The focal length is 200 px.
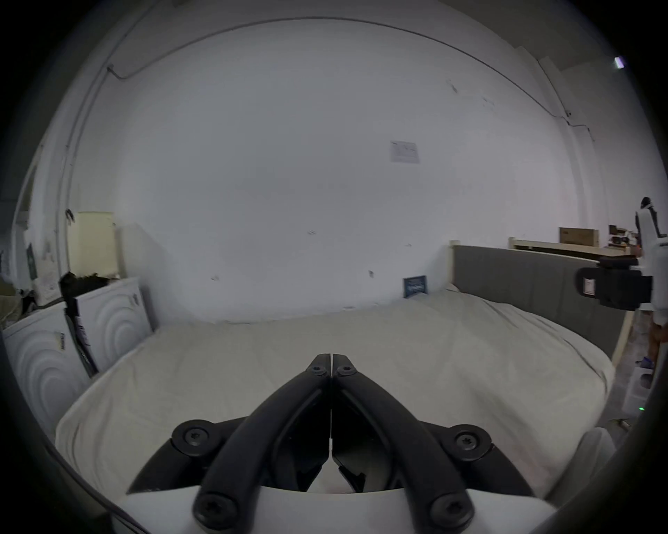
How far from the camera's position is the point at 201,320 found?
112.0cm

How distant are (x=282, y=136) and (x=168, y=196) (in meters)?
0.869

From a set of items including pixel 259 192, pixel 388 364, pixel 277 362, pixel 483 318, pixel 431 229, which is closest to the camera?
pixel 388 364

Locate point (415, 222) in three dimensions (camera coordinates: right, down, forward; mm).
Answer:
(537, -300, 1220)

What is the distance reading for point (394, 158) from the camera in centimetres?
114.0

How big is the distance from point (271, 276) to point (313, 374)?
44.20 inches

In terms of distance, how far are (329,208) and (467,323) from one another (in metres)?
0.945

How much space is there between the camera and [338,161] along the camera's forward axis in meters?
1.100

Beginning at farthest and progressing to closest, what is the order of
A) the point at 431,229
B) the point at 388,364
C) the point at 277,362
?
the point at 431,229, the point at 277,362, the point at 388,364

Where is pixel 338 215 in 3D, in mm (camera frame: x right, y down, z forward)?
(22, -311, 1150)

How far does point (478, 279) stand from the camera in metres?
0.940

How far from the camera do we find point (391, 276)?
1.244m

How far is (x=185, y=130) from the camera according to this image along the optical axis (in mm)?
905

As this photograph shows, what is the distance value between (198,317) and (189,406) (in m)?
0.895

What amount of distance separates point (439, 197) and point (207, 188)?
5.095ft

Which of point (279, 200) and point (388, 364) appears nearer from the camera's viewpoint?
point (388, 364)

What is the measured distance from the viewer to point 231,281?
111.8 centimetres

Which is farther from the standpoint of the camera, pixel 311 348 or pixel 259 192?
pixel 259 192

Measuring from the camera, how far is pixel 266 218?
43.21 inches

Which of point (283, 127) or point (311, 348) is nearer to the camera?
point (311, 348)

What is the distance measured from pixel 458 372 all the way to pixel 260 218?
1.188m

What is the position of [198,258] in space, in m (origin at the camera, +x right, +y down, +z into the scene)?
(-0.860, -0.058, 1.072)

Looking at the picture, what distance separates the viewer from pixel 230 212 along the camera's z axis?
1.062 m
